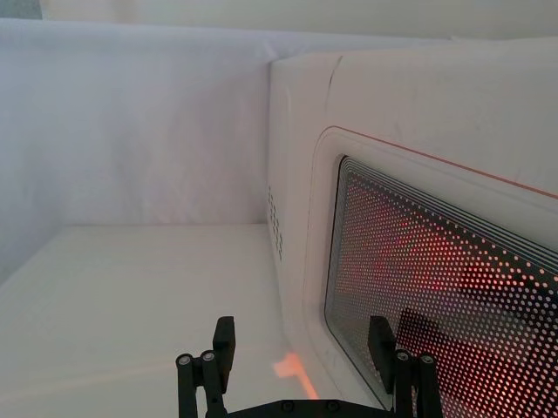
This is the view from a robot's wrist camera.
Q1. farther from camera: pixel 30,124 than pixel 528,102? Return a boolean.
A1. true

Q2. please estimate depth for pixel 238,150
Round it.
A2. 52 cm

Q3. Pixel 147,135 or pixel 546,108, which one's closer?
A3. pixel 546,108

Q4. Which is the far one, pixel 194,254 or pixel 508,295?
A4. pixel 194,254

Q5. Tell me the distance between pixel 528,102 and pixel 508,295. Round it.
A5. 6 cm

